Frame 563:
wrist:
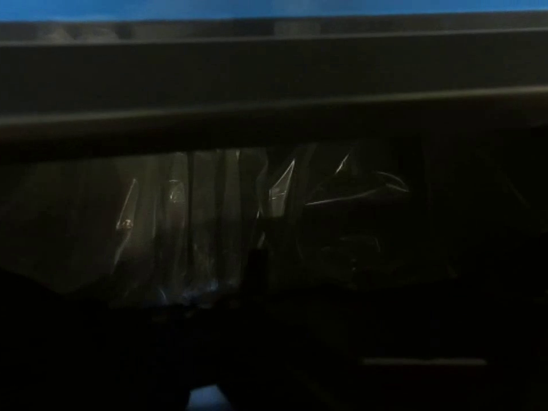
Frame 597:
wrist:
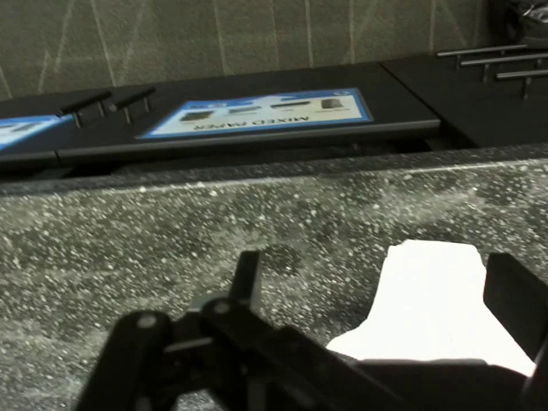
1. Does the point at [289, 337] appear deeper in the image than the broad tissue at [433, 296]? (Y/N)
N
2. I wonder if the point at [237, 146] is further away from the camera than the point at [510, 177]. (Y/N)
Y
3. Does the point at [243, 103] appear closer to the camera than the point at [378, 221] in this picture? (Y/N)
N
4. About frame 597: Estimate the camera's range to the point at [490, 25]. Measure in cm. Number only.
100.3
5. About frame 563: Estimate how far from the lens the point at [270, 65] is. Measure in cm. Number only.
10.0
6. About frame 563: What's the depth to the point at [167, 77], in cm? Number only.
9.6
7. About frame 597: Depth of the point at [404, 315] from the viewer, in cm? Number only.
31.4
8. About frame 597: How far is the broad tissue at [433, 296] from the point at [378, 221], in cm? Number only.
7.1
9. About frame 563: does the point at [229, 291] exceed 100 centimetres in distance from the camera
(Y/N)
N
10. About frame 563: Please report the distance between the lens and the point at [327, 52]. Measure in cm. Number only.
10.3
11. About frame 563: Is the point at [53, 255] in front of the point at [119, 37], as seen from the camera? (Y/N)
N
